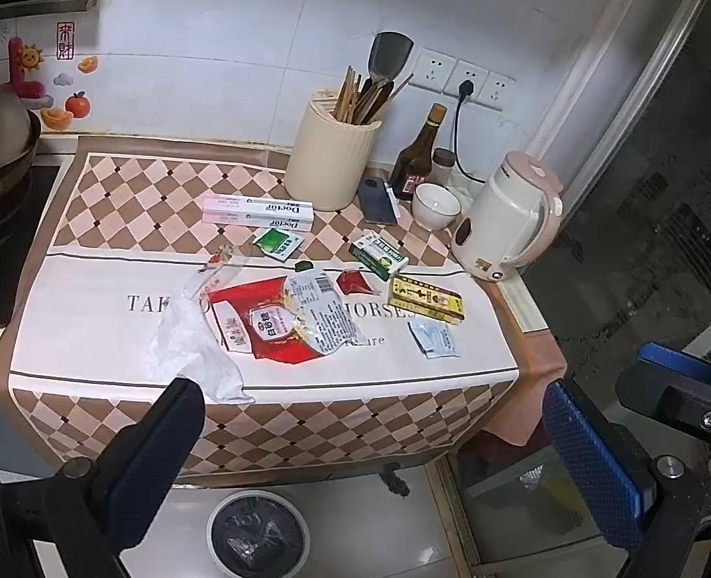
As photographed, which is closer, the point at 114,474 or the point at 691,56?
the point at 114,474

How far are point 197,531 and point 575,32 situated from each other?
163.9cm

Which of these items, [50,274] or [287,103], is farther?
[287,103]

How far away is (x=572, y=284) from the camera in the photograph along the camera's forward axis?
0.881 metres

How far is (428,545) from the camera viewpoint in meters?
1.111

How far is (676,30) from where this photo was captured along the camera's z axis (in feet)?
1.557

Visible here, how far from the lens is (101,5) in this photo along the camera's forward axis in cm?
50.0

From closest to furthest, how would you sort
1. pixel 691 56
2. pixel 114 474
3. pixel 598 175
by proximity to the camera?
pixel 114 474 < pixel 691 56 < pixel 598 175

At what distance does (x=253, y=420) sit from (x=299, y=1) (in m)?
0.717

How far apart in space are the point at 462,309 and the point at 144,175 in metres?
0.684

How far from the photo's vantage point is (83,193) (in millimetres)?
645

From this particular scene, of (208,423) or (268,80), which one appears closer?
(208,423)

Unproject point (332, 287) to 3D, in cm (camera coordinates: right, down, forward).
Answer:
(-3.9, -0.3, 68.9)

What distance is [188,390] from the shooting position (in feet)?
0.356

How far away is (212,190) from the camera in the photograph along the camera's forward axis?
76.3 cm

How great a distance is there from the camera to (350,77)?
24.52 inches

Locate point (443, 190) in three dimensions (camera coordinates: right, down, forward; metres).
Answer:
(0.204, -0.227, 0.908)

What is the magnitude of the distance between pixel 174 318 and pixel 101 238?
0.727 ft

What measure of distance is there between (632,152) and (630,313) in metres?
0.345

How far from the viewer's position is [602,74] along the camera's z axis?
0.654 m

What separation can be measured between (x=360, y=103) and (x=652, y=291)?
0.687m

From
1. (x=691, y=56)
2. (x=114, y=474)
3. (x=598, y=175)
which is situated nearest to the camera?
(x=114, y=474)

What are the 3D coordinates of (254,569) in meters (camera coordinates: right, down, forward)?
(-0.284, 0.781, 0.907)
